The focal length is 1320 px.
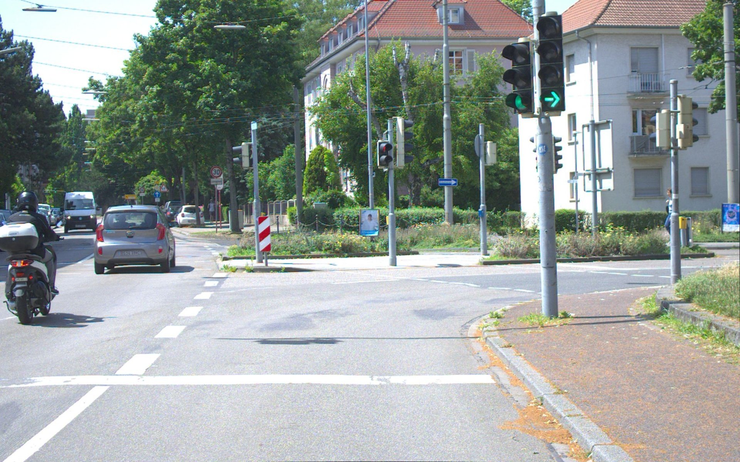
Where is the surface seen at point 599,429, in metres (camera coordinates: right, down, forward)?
(1.45, 1.26, 8.27)

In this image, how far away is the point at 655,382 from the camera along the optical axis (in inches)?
391

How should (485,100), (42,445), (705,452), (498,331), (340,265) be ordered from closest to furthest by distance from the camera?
(705,452)
(42,445)
(498,331)
(340,265)
(485,100)

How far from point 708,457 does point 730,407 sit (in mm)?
1779

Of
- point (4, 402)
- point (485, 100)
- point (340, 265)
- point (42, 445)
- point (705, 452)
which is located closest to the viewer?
point (705, 452)

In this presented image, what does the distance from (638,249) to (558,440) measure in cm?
2476

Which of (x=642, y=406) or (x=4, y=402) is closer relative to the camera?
(x=642, y=406)

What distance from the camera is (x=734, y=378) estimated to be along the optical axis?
1007 centimetres

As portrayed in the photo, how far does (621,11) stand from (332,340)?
52223 mm

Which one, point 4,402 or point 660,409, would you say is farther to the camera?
point 4,402

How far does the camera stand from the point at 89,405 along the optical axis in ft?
31.5

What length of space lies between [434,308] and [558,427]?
9253 millimetres

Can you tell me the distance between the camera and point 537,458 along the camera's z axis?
25.3 feet

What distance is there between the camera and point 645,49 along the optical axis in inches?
2491

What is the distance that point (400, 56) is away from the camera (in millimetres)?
64478

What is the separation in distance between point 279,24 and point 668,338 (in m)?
50.7

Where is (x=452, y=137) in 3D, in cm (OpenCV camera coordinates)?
(388, -403, 6050)

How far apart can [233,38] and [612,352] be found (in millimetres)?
53955

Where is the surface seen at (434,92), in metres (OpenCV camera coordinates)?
(3.03, -5.99, 59.63)

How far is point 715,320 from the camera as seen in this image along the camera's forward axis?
12683mm

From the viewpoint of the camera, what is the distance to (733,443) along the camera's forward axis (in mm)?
7624

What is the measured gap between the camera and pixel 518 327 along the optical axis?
47.7 ft

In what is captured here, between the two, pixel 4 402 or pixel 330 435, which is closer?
pixel 330 435
